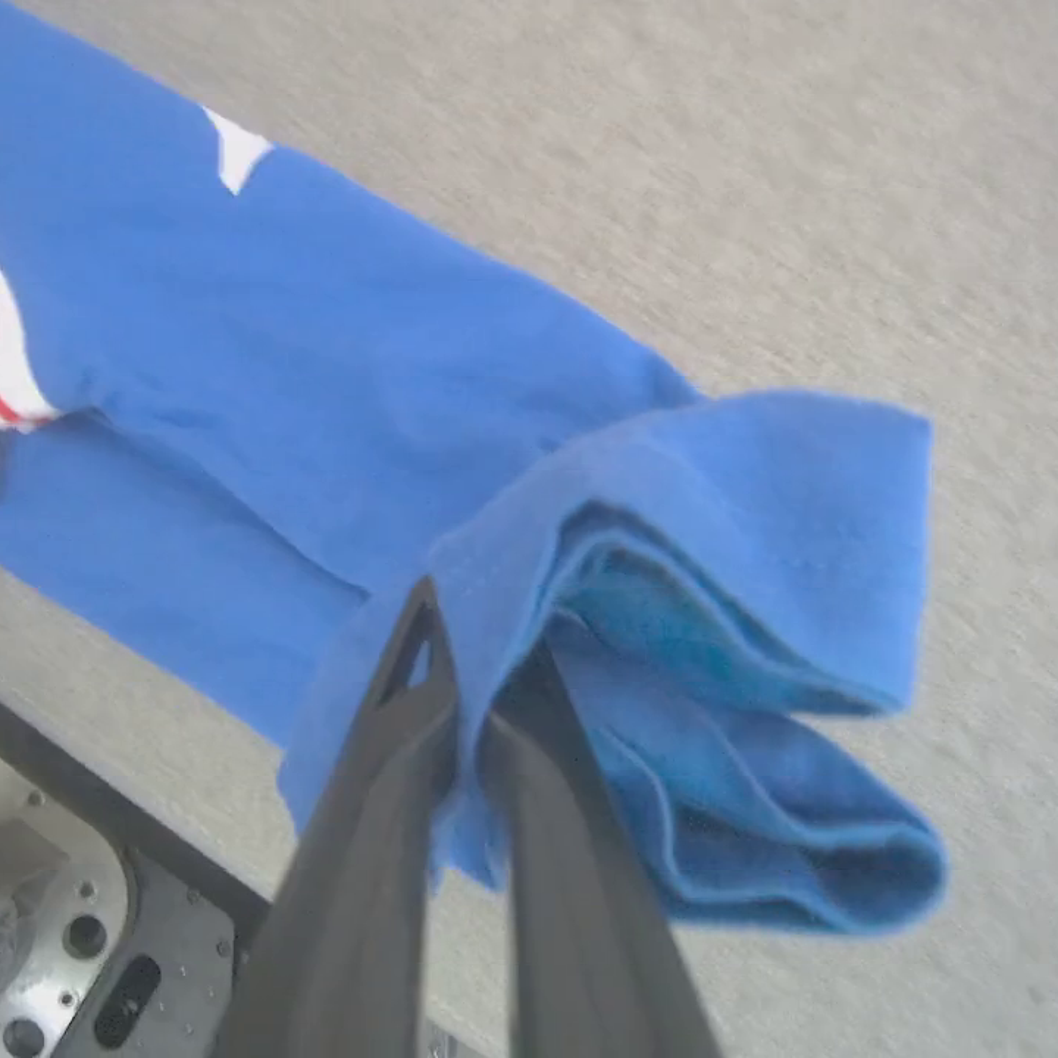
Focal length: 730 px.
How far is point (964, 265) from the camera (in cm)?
19.4
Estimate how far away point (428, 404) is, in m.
0.195
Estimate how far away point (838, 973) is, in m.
0.182
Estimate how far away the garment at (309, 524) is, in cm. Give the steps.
Actual size ≈ 15.1 cm
Edges: (226, 707), (441, 235)
Apparent size = √((441 - 226)² + (707 - 235)²) = 519 px
Depth = focal length · actual size / apparent size = 730 · 15.1 / 519 = 21.2 cm
